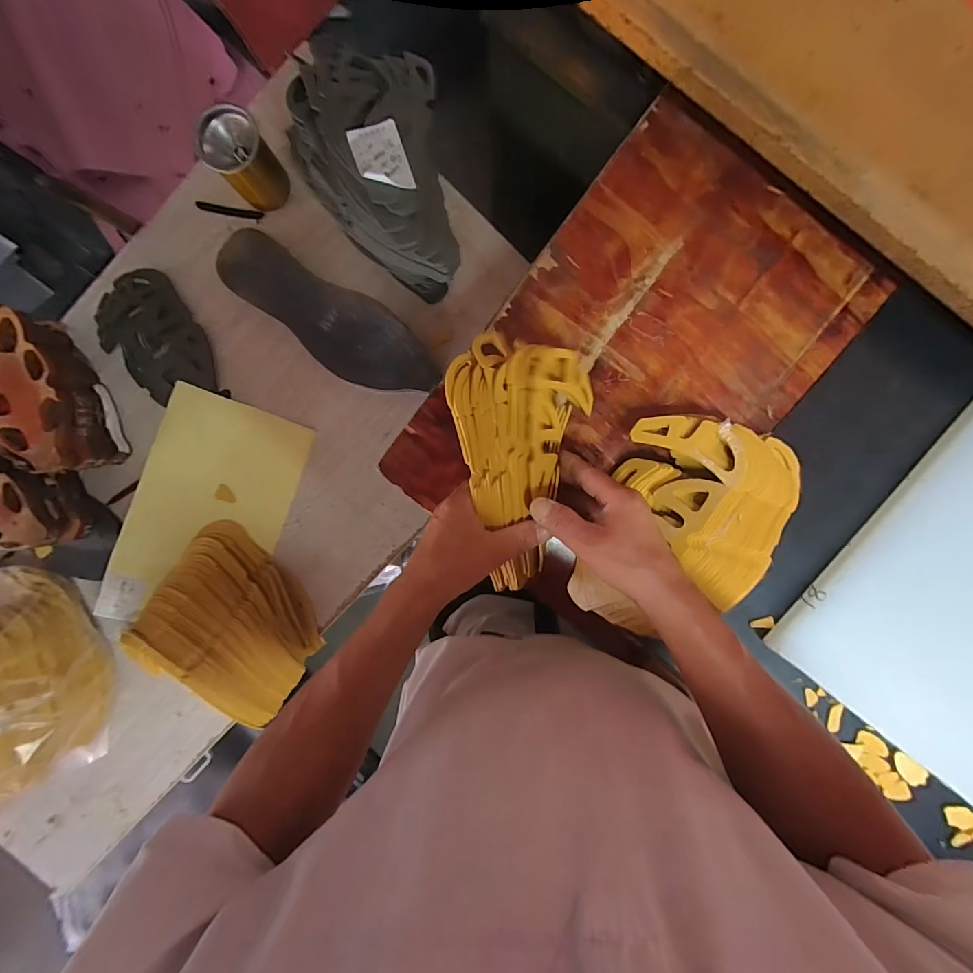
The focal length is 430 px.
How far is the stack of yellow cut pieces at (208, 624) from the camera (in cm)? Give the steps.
Opposite edges: (160, 582), (299, 685)
True span ≈ 24.3 cm
Apparent span = sqrt((299 - 160)^2 + (685 - 582)^2) = 173 px
Depth = focal length * true span / apparent span = 430 * 24.3 / 173 = 60.4 cm
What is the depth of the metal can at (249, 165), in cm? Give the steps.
Opposite edges: (211, 108), (275, 211)
True span ≈ 15.3 cm
Apparent span = sqrt((275 - 211)^2 + (211 - 108)^2) = 121 px
Depth = focal length * true span / apparent span = 430 * 15.3 / 121 = 54.4 cm
